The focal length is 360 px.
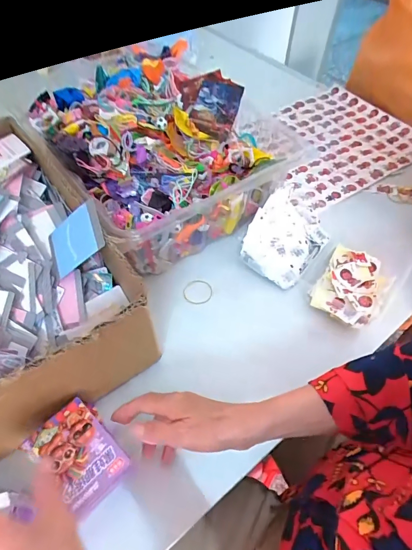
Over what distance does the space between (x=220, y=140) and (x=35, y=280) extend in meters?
0.382

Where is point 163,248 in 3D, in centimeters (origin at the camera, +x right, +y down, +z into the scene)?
(-6.0, -3.8, 51.1)

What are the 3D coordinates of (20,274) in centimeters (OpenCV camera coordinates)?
(-21.1, -0.1, 40.7)

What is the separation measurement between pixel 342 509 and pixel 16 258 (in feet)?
1.340

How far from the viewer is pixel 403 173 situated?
0.736 metres

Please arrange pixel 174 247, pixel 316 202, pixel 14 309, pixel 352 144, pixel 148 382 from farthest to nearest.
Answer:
pixel 352 144
pixel 316 202
pixel 174 247
pixel 148 382
pixel 14 309

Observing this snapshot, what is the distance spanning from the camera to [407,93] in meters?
0.762

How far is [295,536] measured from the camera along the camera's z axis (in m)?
0.377

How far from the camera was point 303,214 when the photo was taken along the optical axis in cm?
61.6

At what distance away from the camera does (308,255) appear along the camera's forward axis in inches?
22.15

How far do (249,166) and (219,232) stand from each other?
11.9 cm

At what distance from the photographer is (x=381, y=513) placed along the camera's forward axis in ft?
0.914

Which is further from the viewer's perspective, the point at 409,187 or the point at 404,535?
the point at 409,187

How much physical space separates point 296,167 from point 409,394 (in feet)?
1.629

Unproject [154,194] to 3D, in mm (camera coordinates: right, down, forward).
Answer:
(-83, -128, 572)

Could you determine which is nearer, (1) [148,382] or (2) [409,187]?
(1) [148,382]

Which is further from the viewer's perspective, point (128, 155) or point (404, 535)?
point (128, 155)

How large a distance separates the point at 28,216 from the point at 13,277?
0.090m

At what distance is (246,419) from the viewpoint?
337mm

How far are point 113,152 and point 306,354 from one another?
1.375ft

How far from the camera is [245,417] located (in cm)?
33.8

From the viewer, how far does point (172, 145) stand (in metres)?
0.606

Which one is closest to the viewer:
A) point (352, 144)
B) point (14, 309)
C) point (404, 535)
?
point (404, 535)
